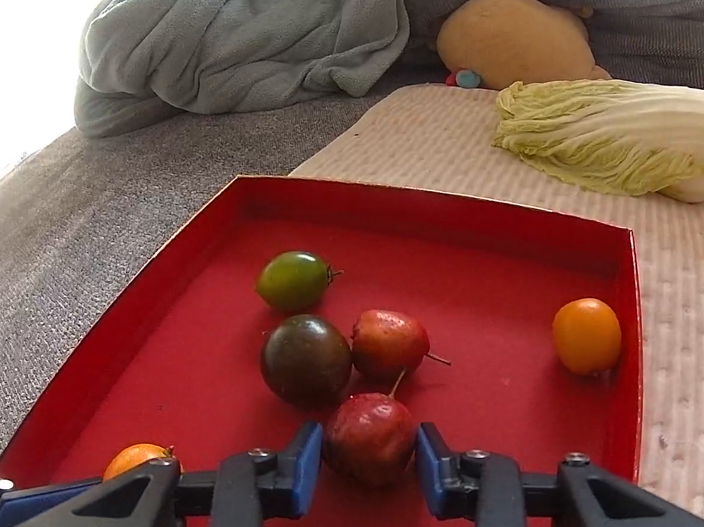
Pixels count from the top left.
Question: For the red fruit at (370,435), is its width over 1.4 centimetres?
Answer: yes

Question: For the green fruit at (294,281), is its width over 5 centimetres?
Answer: no

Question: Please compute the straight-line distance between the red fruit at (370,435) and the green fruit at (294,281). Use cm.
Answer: 10.6 centimetres

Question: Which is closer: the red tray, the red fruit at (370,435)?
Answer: the red fruit

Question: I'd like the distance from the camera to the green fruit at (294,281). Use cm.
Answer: 21.5 centimetres

